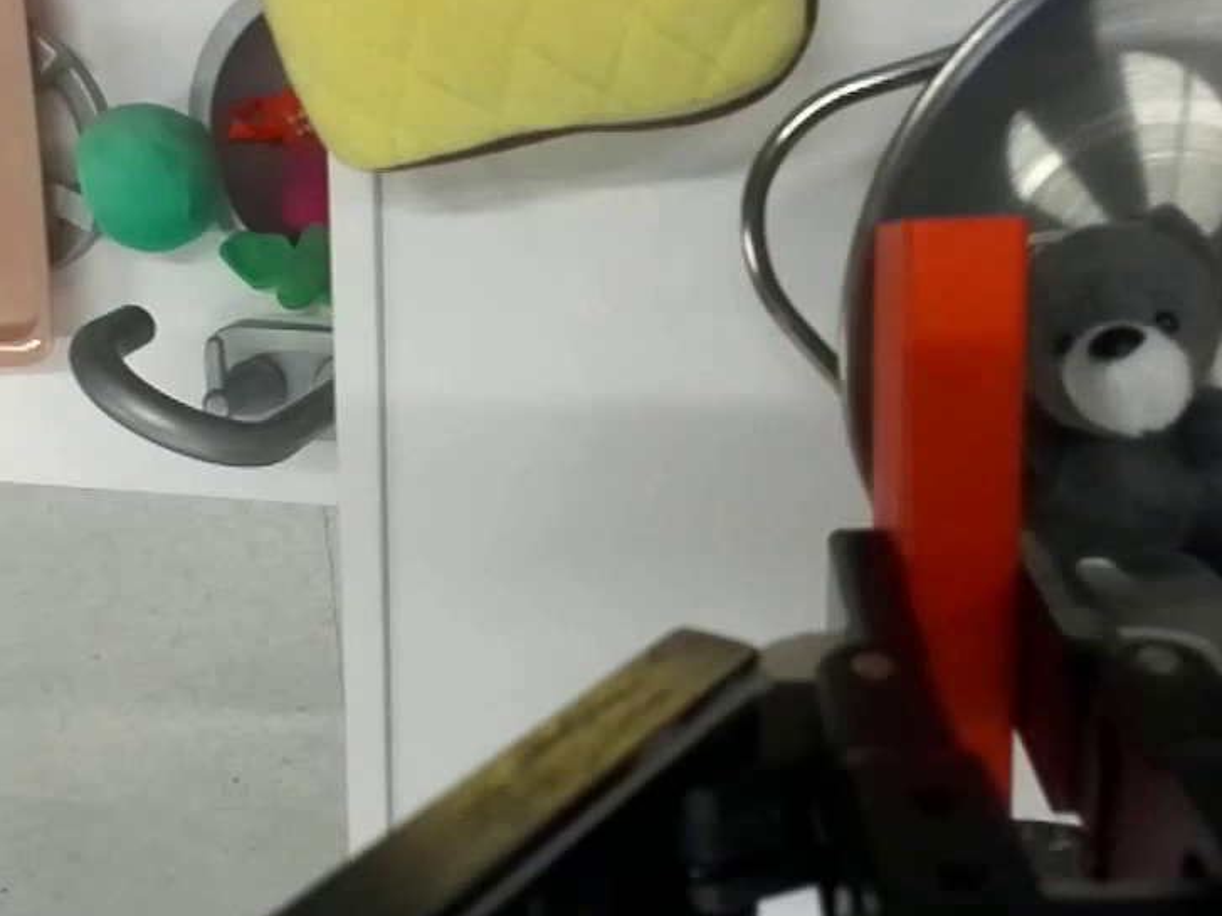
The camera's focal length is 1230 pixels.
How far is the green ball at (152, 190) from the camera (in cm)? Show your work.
Physical size ≈ 6.6 cm
Edges: (131, 104), (167, 251)
Apparent size = √((167 − 131)² + (251 − 104)²) = 151 px
Depth = focal length × physical size ÷ apparent size = 1230 × 6.6 ÷ 151 = 53.8 cm
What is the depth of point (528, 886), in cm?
9.4
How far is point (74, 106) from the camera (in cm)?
59.0
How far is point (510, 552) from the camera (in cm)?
25.5
